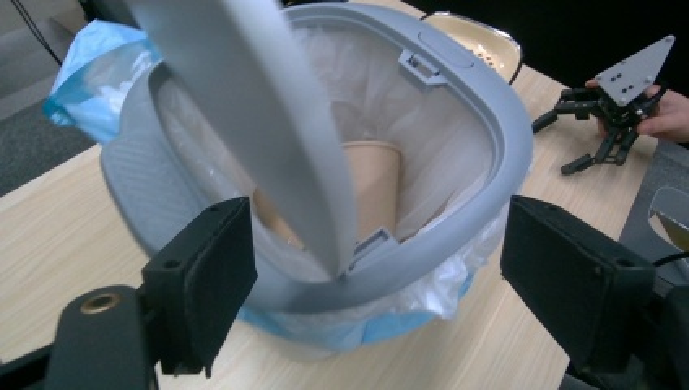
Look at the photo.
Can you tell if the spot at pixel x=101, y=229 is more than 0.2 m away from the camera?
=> Yes.
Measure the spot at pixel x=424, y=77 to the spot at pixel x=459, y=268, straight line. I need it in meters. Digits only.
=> 0.119
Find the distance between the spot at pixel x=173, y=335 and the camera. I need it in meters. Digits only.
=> 0.063
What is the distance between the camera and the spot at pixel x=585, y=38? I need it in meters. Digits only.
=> 0.800
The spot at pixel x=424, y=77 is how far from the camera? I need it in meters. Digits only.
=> 0.216
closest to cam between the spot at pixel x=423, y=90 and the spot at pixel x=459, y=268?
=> spot at pixel x=459, y=268
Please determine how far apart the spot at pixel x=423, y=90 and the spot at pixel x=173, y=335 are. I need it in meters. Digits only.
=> 0.196
